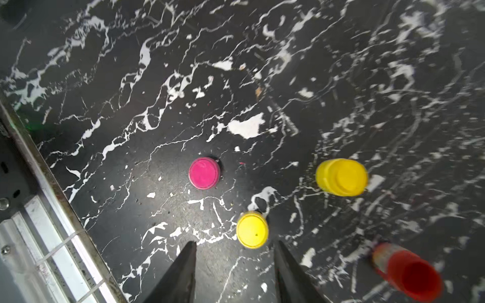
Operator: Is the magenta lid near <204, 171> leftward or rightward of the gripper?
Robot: left
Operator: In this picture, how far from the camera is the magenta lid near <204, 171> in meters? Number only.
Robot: 0.180
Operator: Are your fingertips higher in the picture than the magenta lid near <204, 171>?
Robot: no
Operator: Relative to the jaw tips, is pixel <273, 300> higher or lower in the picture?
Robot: lower
